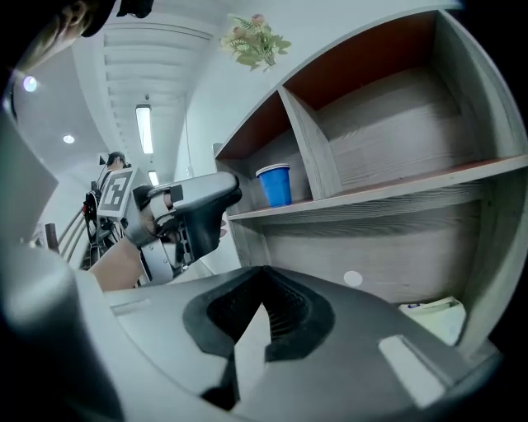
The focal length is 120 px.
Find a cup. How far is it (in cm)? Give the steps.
Position in the image: (275, 184)
Endpoints: (261, 188), (290, 183)
Size in the image = √((290 - 261)² + (188 - 183)²) = 29 px
Real size ≈ 6.0 cm
Depth = focal length · real size / size in the image = 120 · 6.0 / 29 = 24.8 cm
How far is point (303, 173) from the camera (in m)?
0.313
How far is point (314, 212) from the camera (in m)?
0.295
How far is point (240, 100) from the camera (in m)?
0.428
